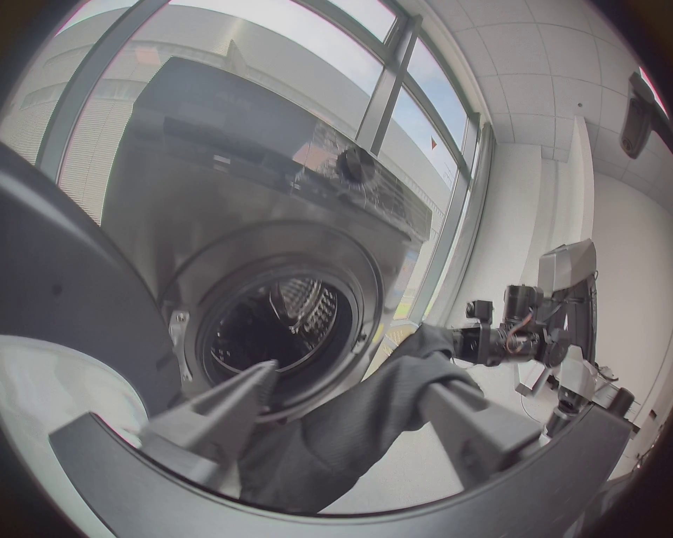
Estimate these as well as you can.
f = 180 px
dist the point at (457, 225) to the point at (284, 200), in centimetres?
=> 220.2
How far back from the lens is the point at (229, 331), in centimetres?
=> 52.5
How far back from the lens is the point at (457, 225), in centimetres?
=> 182.0
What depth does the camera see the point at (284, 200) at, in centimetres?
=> 21.7
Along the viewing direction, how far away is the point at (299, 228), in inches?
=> 9.8
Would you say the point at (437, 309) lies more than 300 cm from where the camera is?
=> No.
